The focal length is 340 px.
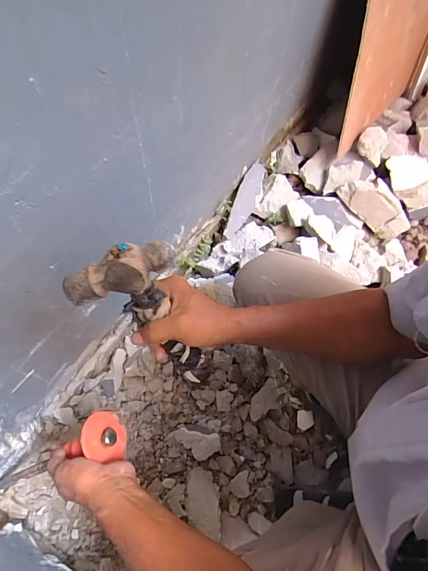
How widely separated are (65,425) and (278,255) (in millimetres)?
530

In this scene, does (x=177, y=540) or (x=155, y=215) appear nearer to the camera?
(x=177, y=540)

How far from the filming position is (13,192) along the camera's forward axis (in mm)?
339

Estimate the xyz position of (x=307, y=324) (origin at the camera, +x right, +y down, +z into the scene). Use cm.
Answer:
(11.9, 5.0, 42.6)

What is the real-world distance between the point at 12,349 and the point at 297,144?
996mm

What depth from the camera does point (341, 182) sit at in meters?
0.946

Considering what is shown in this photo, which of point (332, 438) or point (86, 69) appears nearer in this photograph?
point (86, 69)

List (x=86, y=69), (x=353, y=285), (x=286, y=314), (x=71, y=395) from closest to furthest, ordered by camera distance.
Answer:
1. (x=86, y=69)
2. (x=286, y=314)
3. (x=353, y=285)
4. (x=71, y=395)

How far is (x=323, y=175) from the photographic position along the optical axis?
0.989 metres

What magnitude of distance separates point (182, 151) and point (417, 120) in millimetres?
867

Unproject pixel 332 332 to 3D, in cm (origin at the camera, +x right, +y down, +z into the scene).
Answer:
(15.2, 6.0, 42.9)

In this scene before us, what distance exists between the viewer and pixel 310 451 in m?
0.739

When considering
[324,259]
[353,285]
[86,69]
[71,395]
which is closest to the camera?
[86,69]

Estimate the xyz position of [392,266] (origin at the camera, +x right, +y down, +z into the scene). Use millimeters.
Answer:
(486, -52, 912)

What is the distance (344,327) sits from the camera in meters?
0.427

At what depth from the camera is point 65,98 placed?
0.333m

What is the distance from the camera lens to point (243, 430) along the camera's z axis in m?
0.732

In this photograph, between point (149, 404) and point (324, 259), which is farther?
point (324, 259)

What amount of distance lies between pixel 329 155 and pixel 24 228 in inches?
35.94

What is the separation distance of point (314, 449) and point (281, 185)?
71.0 centimetres

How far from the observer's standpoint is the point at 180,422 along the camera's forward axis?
722 millimetres

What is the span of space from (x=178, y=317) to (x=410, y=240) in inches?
34.72

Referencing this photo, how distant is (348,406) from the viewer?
0.491 m
